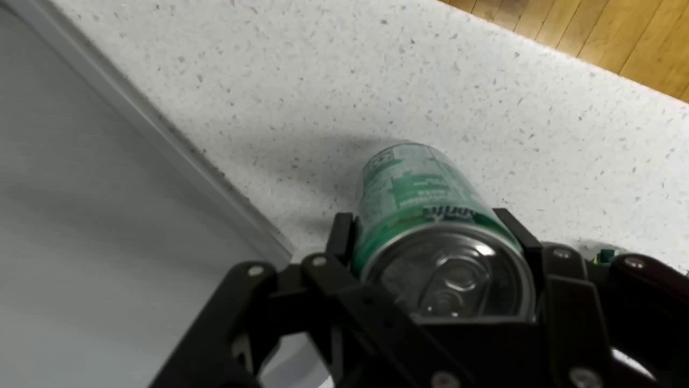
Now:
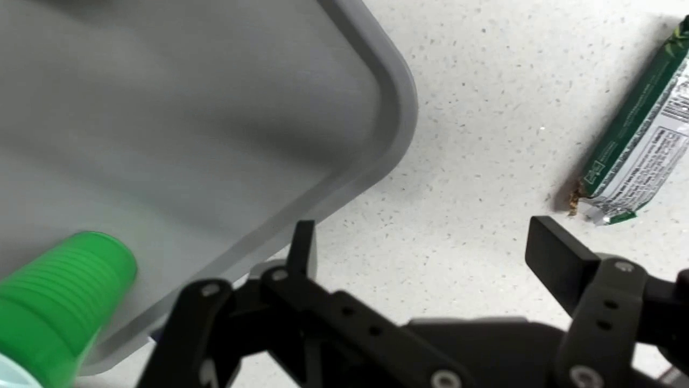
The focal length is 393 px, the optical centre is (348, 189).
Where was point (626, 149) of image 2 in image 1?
hidden
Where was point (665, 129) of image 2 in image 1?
hidden
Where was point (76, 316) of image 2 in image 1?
out of view
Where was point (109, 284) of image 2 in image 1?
out of view
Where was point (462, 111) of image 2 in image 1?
hidden
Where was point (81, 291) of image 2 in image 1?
out of view
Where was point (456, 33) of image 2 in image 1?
hidden
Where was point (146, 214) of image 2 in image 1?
out of view
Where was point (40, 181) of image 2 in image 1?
out of view
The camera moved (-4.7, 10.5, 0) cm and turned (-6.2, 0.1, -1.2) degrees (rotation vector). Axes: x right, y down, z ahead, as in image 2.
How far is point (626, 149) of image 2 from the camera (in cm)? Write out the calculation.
Same point in image 1: hidden, so can't triangulate
Depth ≈ 23.5 cm
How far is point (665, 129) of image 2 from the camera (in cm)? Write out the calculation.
Same point in image 1: hidden, so can't triangulate
Depth ≈ 22.6 cm
